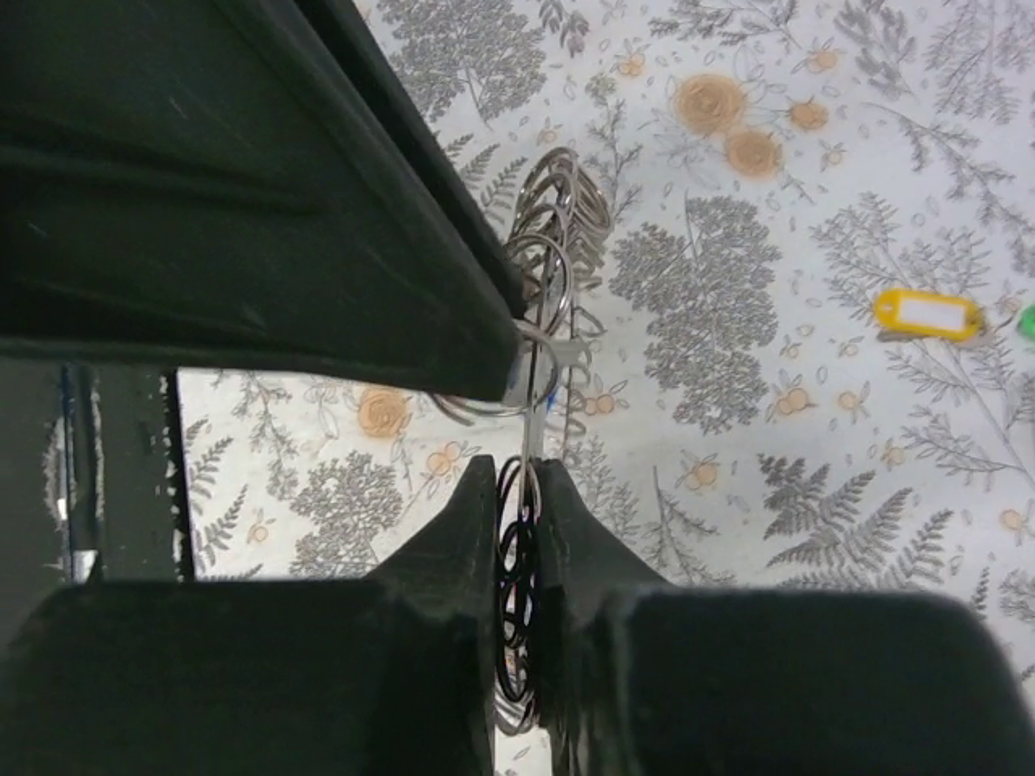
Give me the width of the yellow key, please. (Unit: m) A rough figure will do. Roughly 0.02 m.
